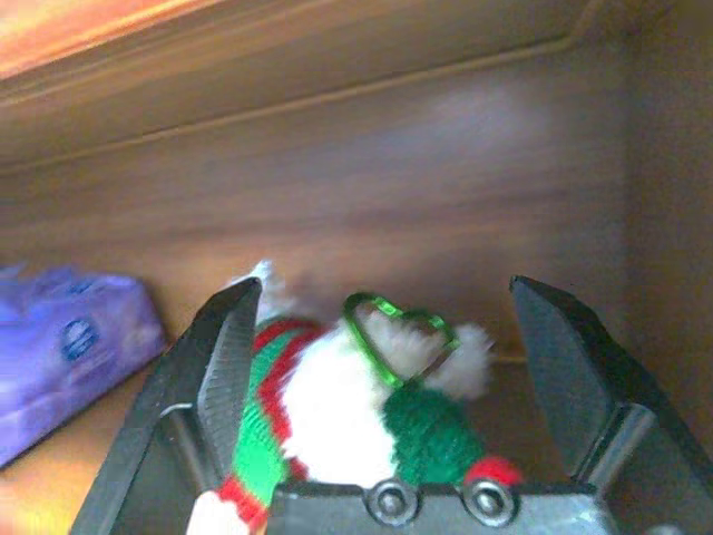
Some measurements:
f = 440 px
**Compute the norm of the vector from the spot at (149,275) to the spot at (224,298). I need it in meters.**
0.260

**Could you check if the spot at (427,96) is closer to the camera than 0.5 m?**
Yes

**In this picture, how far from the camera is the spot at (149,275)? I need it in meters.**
0.327

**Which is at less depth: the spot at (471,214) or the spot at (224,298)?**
spot at (224,298)

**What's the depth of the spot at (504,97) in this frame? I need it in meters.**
0.202

